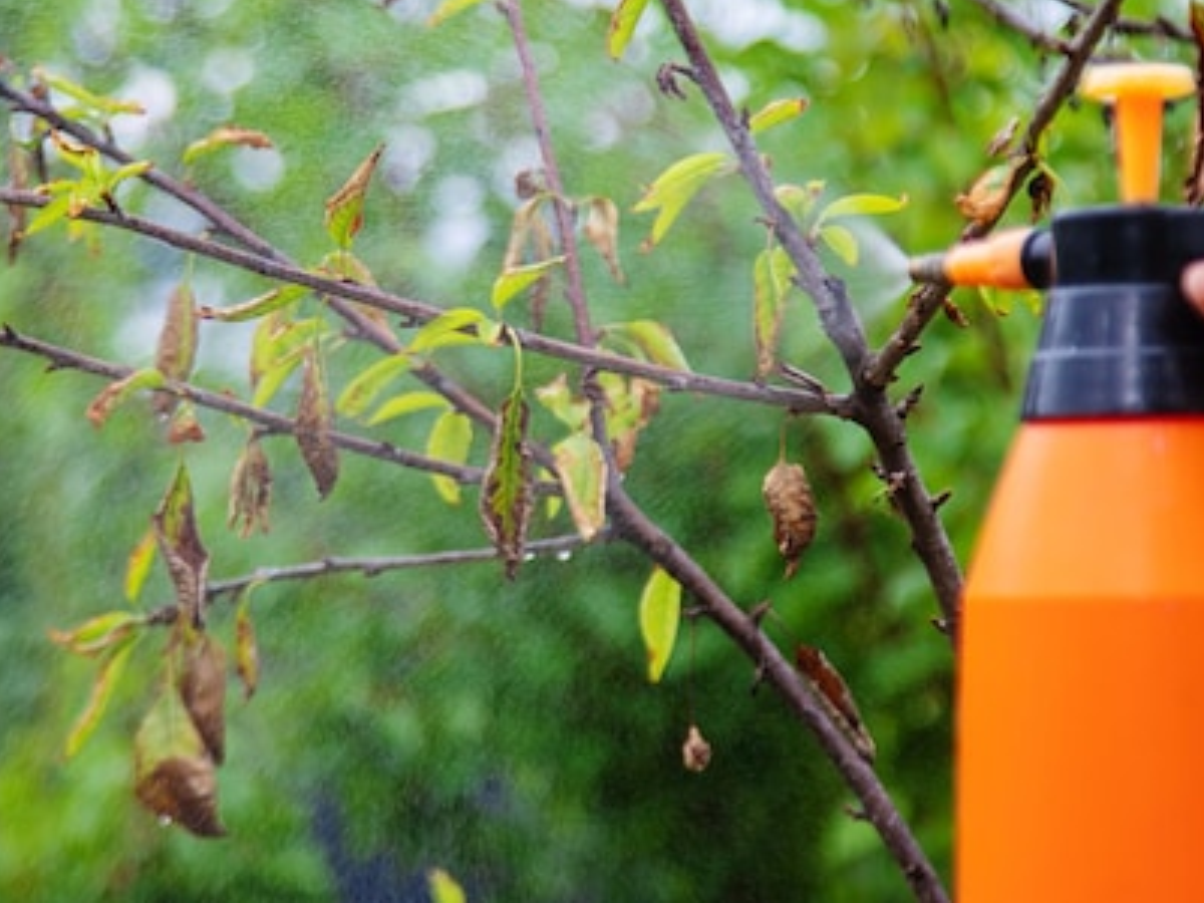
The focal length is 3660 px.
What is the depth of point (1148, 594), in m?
0.945
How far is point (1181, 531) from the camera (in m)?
0.951
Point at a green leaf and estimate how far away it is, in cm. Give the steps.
Pixel: (510, 486)
Opposite edges: (504, 573), (516, 389)
Size in pixels = √((516 − 504)² + (573 − 389)²) = 184 px
Actual size ≈ 6.3 cm
Depth = focal length × actual size / size in pixels = 3660 × 6.3 / 184 = 125.3 cm
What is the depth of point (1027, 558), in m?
0.963
